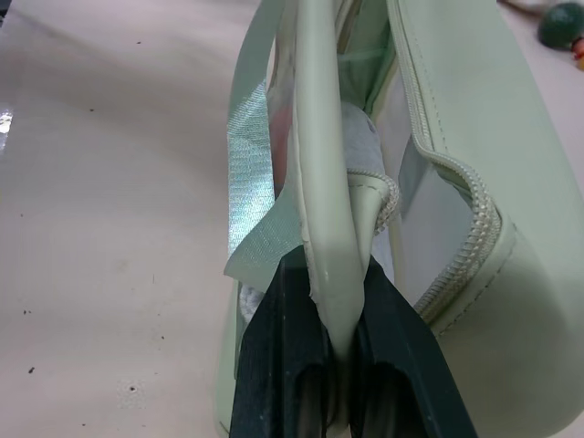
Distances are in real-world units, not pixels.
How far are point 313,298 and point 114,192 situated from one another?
0.20 metres

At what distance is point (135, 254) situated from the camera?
208 mm

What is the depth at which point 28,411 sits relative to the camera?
15.9 cm

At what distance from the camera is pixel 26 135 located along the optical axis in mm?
237

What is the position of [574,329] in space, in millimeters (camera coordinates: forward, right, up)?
(73, 59, -23)

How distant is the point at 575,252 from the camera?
79mm

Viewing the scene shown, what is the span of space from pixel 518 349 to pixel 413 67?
0.08m

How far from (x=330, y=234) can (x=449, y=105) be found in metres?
0.07

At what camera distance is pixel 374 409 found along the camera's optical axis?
0.06 m

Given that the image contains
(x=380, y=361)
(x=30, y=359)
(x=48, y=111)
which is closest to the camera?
(x=380, y=361)

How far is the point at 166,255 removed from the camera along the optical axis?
0.21 metres

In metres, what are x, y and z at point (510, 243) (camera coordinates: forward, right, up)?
(0.073, 0.046, -0.005)

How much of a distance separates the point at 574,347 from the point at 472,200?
0.04 meters

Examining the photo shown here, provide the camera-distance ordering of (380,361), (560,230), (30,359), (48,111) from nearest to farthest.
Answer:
1. (380,361)
2. (560,230)
3. (30,359)
4. (48,111)

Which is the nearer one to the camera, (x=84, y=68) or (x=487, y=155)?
(x=487, y=155)

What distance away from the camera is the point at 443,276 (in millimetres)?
76

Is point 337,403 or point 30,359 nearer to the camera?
point 337,403

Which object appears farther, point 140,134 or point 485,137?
point 140,134

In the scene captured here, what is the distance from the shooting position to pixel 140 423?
0.17 meters

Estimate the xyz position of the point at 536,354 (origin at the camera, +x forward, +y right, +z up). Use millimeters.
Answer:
(76, 53, -29)

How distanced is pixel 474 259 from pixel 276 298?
0.136 ft

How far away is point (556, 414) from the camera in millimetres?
78

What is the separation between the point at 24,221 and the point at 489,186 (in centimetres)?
23.3
